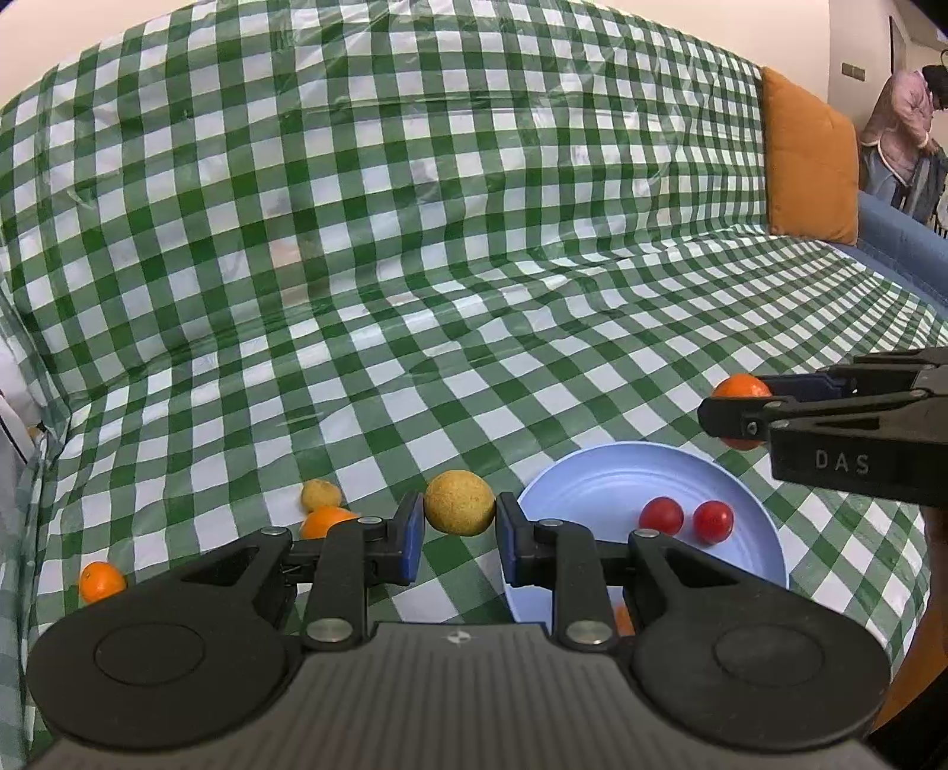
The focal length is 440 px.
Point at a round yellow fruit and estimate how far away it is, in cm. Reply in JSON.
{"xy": [459, 498], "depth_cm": 14.5}
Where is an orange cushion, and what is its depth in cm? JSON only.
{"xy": [798, 159], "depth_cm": 72.9}
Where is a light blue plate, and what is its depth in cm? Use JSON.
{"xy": [600, 487], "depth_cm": 31.7}
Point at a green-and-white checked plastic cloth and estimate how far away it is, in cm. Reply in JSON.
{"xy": [373, 247], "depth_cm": 51.0}
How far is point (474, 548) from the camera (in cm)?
29.1
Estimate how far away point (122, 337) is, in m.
0.395
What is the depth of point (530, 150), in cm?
53.9
